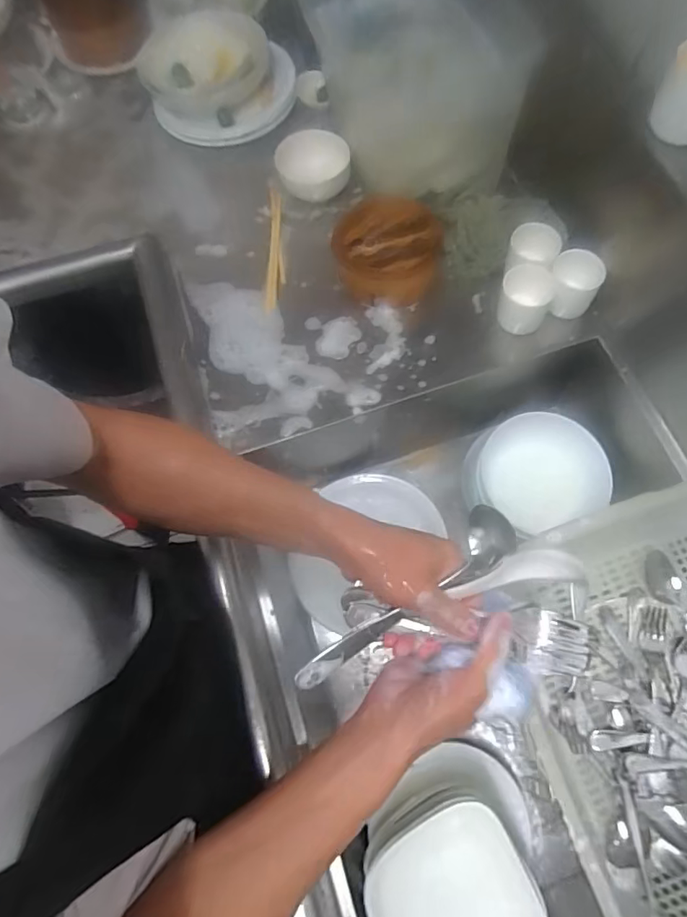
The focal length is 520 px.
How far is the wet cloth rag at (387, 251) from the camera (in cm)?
73.6
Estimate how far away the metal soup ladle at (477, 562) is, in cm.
41.8
